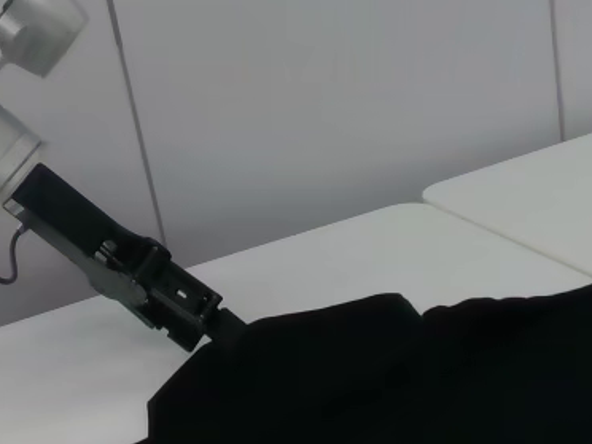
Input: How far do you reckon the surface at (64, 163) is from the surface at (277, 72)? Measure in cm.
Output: 19.8 cm
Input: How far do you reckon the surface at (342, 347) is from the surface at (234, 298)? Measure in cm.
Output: 16.8 cm
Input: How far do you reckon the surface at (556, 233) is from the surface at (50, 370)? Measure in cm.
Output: 37.7 cm
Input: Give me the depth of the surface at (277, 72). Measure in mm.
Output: 829 mm
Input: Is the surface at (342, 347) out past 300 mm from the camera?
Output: Yes
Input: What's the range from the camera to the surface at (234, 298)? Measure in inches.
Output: 28.2 in
